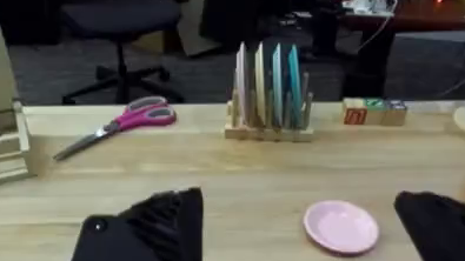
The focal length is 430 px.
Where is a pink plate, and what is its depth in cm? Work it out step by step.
Position in the image: (341, 226)
Endpoints: (307, 209), (374, 243)
Size in the image = sqrt((374 - 307)^2 + (243 - 209)^2) = 75 px
Actual size ≈ 7.8 cm
Distance from the camera = focal length * actual size / size in the image = 430 * 7.8 / 75 = 44.7 cm
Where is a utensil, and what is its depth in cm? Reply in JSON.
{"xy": [148, 112], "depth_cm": 65.7}
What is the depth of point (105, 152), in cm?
59.2
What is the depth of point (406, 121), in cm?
66.6
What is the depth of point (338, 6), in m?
1.440
